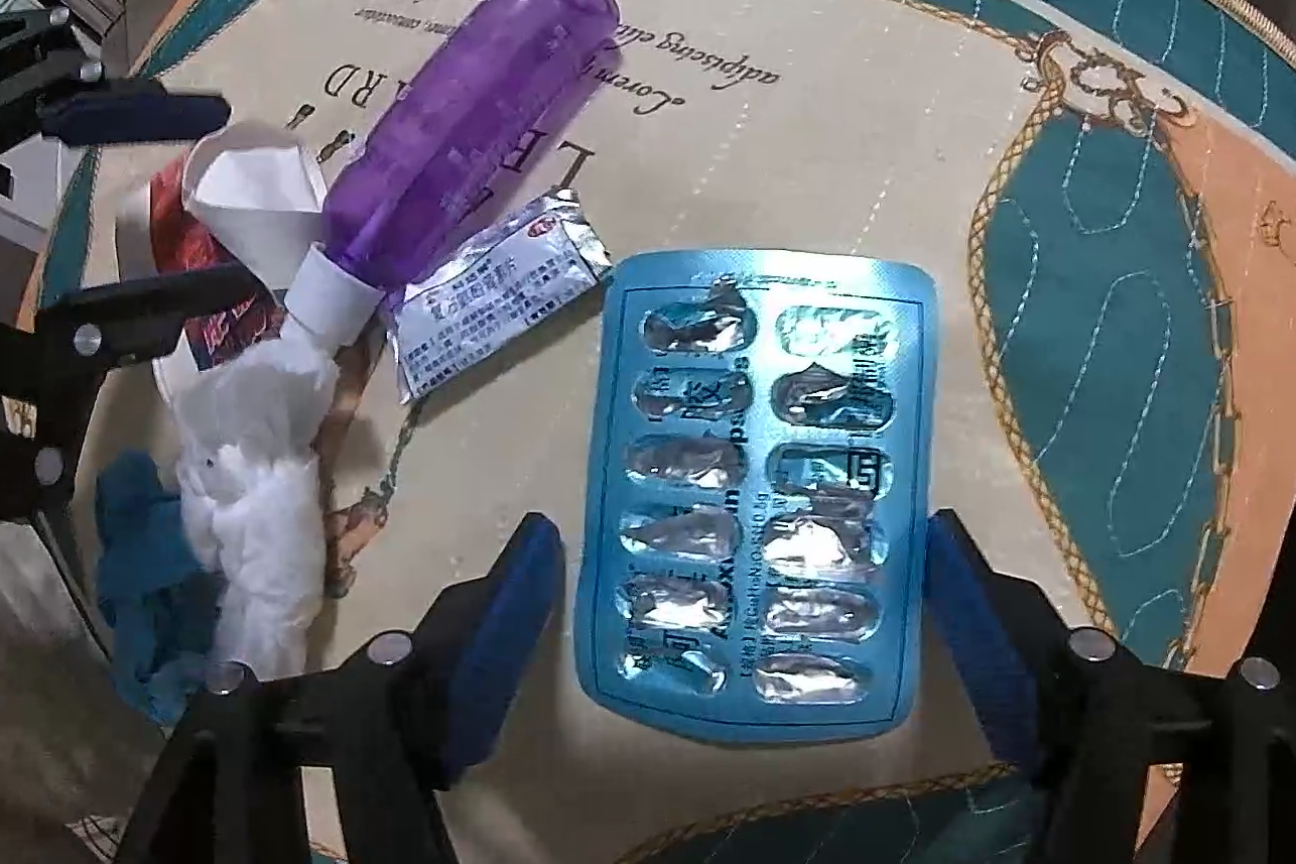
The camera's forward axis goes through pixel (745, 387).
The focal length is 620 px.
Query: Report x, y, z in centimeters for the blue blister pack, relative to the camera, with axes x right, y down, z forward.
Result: (0.3, 2.2, 11.4)
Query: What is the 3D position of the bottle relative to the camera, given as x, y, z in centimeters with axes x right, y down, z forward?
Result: (-6.2, -5.6, 12.3)
